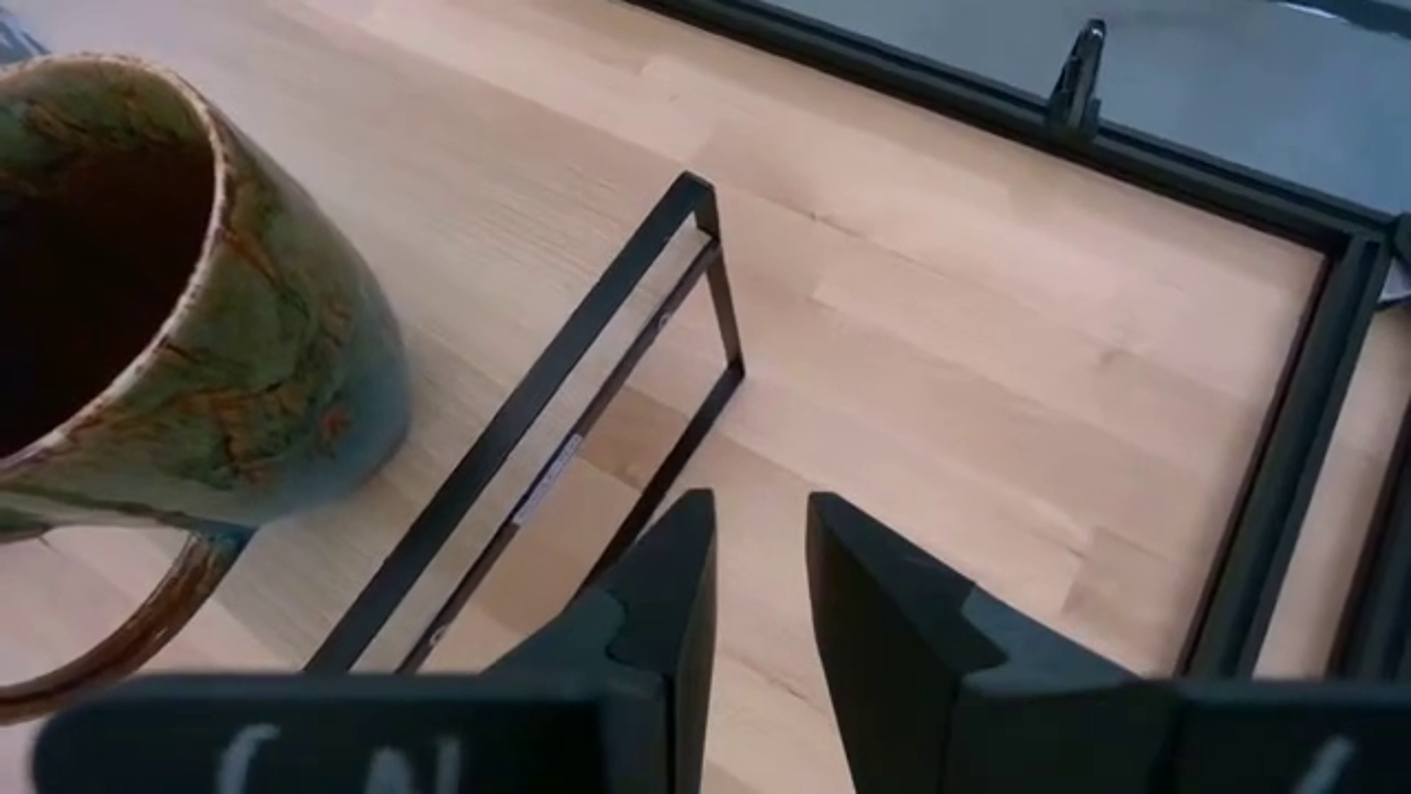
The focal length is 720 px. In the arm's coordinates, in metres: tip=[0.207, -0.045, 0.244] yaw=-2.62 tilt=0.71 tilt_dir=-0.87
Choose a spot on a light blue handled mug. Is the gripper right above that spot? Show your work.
Light blue handled mug: at (203, 362)
Going straight down, the gripper lands at: (805, 605)
Gap right in the picture ≈ -0.114 m
Gap up in the picture ≈ 0.034 m
Picture right, in the arm's axes = (cos(yaw), sin(yaw)) = (cos(-2.62), sin(-2.62)) = (-0.867, -0.498)
Picture up, in the arm's axes = (-sin(yaw), cos(yaw)) = (0.498, -0.867)
Move = gap right × picture right + gap up × picture up = -0.114 × (-0.867, -0.498) + 0.034 × (0.498, -0.867) = (0.116, 0.027) m
New position = tip + move = (0.207, -0.045) + (0.116, 0.027) = (0.323, -0.018) m
Distance to move = √(0.116² + 0.027²) = 0.119 m
Lined up (within 0.02 m)? 0.119 ≥ 0.02, so no
